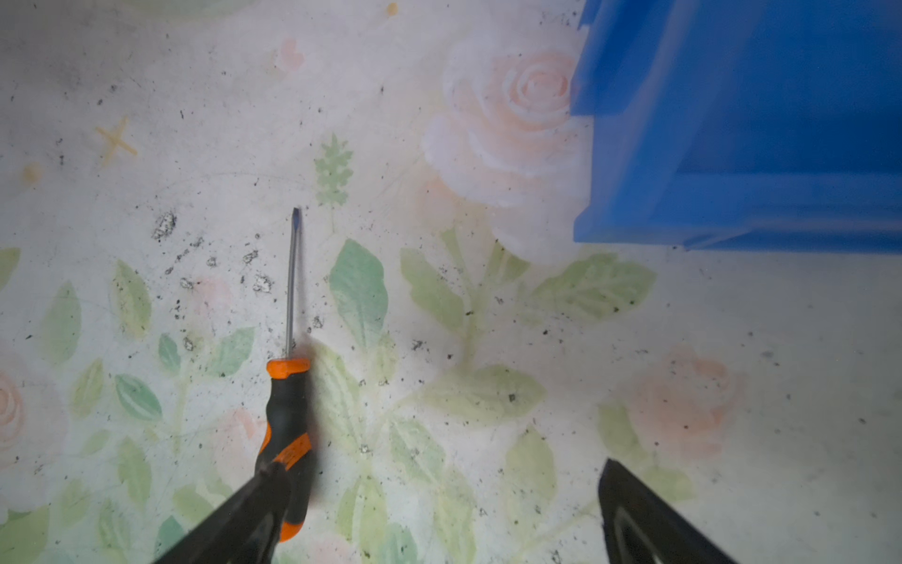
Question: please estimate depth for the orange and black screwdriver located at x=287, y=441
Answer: 0.149 m

